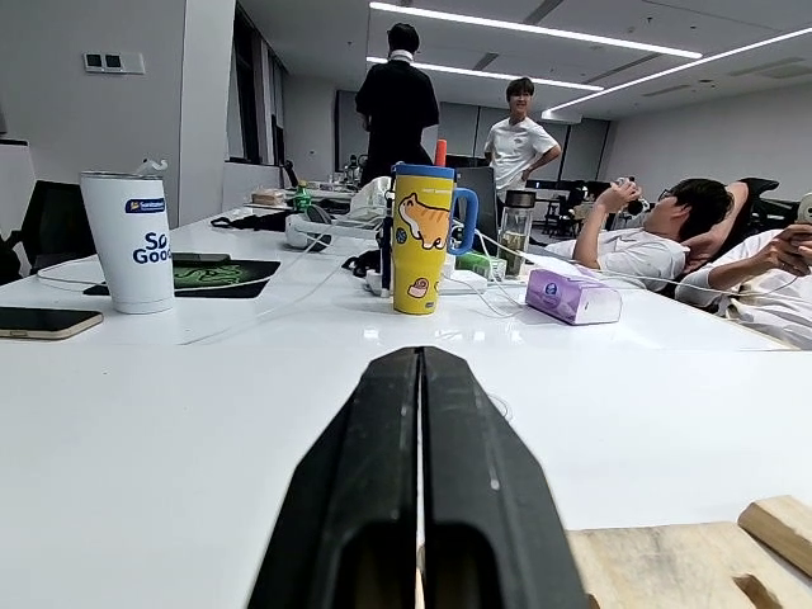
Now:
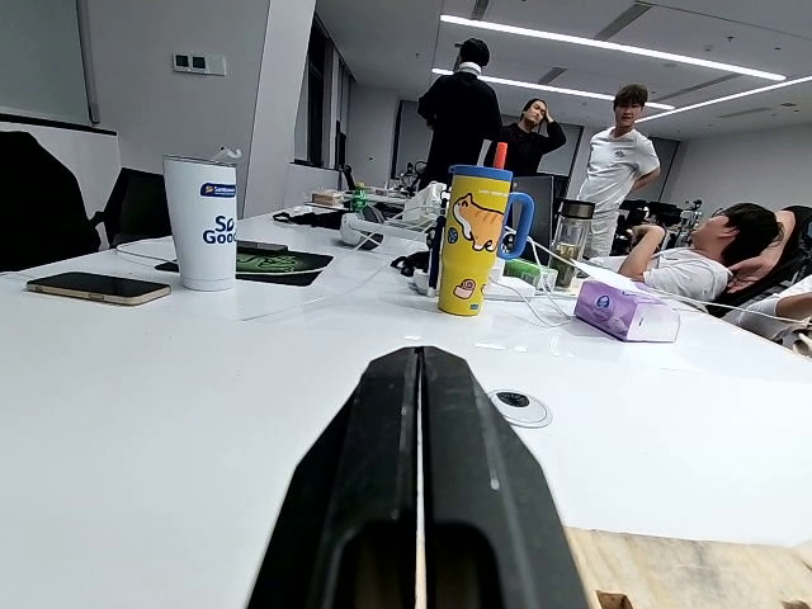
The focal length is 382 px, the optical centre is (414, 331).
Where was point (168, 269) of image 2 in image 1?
[97, 293]
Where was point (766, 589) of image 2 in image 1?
[718, 566]
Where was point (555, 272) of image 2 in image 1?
[504, 262]
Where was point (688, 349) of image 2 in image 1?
[631, 327]
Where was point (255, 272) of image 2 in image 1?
[196, 287]
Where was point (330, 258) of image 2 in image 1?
[277, 264]
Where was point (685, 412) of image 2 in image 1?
[633, 392]
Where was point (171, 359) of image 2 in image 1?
[109, 398]
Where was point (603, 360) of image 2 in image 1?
[555, 348]
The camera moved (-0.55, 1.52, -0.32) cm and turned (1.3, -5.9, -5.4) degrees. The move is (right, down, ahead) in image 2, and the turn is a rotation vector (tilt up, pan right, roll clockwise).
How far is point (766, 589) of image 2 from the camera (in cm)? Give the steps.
Same point in image 1: (718, 566)
Lens distortion: too large to triangulate
Depth: about 16.7 cm
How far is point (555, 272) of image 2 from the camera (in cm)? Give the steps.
Same point in image 1: (504, 262)
Lens distortion: small
With the camera's turn undone = (504, 262) rotated by (-1.3, 5.9, 5.4) degrees = (552, 280)
Parallax in y = 280 - 272 = 8 px, too small to triangulate
Depth: about 78.2 cm
